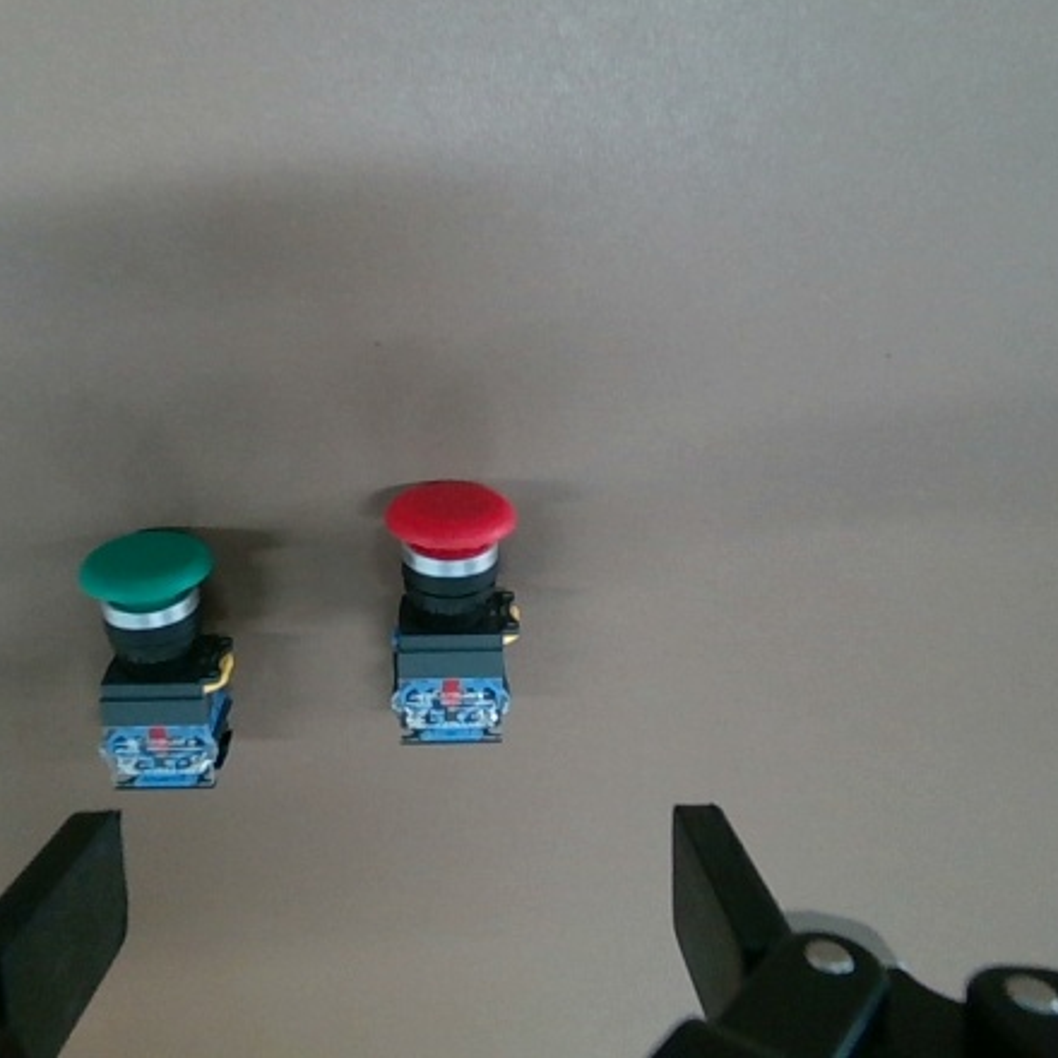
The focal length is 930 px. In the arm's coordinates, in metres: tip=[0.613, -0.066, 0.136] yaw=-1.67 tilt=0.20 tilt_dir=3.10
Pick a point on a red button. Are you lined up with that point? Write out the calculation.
Red button: at (450, 611)
Where the gripper would land: (414, 562)
Error right in the image ≈ 0.011 m
Error up in the image ≈ -0.016 m
Image right, in the arm's axes = (cos(yaw), sin(yaw)) = (cos(-1.67), sin(-1.67)) = (-0.099, -0.995)
Image up, in the arm's axes = (-sin(yaw), cos(yaw)) = (0.995, -0.099)
Move = error right * image right + error up * image up = 0.011 * (-0.099, -0.995) + (-0.016) * (0.995, -0.099) = (-0.017, -0.009) m
Goal = tip + move = (0.613, -0.066) + (-0.017, -0.009) = (0.596, -0.075) m
Length of the move = sqrt((-0.017)^2 + (-0.009)^2) = 0.019 m
Lined up (within 0.02 m)? 0.019 < 0.02, so yes
